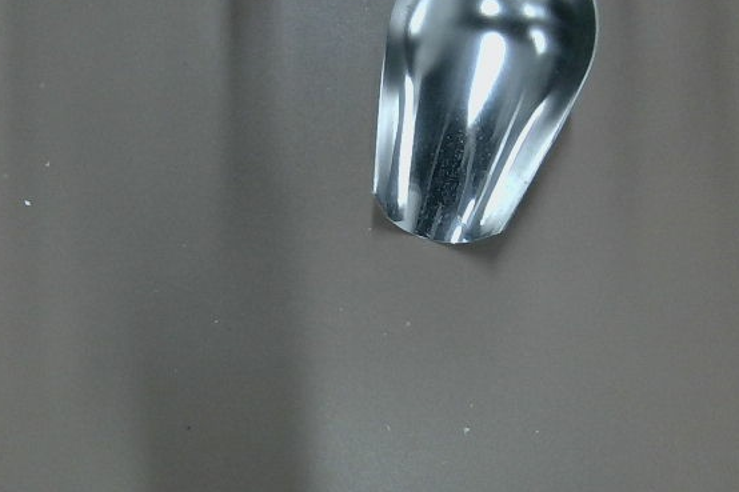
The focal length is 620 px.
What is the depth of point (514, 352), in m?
0.33
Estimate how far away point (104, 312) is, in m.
0.33
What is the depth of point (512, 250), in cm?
32.8
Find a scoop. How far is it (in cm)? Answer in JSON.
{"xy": [491, 40], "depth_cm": 30.2}
